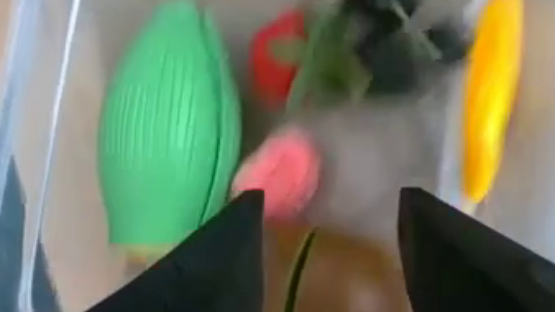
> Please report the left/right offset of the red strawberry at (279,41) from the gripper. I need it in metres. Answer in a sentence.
Laterally, the red strawberry at (279,41) lies away from the gripper tips by 0.014 m to the left.
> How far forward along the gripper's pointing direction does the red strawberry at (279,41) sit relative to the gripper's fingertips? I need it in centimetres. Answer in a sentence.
Counting only the direction the gripper points, the red strawberry at (279,41) is ahead of the jaw tips by 9.6 cm.
